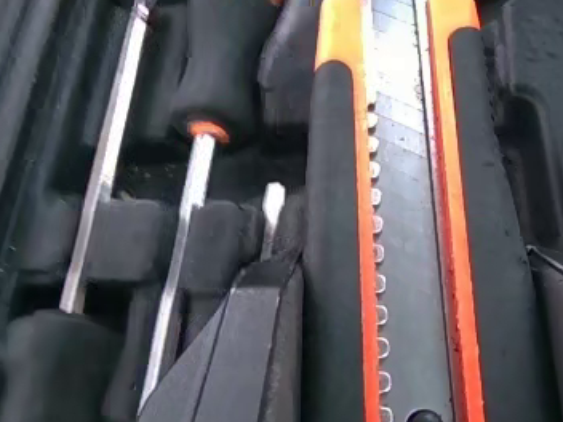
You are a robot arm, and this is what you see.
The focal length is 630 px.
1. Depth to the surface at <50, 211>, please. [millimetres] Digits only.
149
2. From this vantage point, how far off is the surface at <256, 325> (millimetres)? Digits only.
73
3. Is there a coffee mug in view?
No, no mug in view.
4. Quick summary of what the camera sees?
A close-up of a black molded tool case holding screwdrivers and an orange-and-black utility knife, with a dark gripper finger poking in from the bottom.
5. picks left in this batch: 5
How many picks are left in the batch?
There are 5 picks left in the batch.
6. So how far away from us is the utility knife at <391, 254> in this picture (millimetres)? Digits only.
90
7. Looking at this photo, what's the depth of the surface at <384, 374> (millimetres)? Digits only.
81
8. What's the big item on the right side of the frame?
It's a utility knife with an orange and black body.
